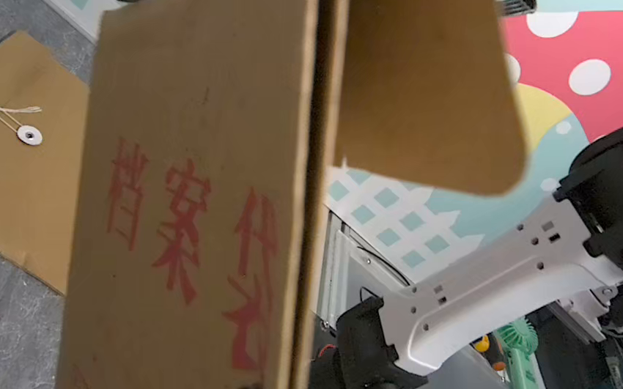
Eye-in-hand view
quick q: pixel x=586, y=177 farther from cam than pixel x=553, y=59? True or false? false
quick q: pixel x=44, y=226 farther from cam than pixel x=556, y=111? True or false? false
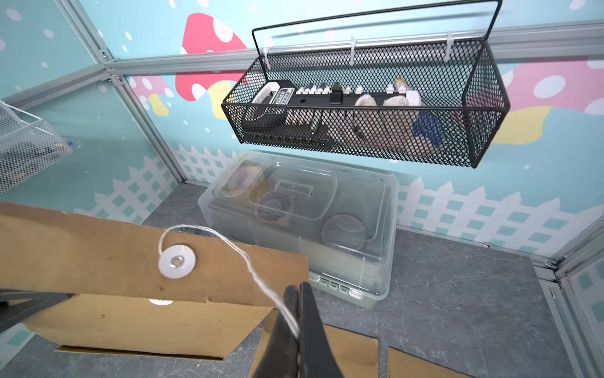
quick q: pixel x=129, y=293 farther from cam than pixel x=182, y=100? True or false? false
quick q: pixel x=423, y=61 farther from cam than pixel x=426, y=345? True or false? false
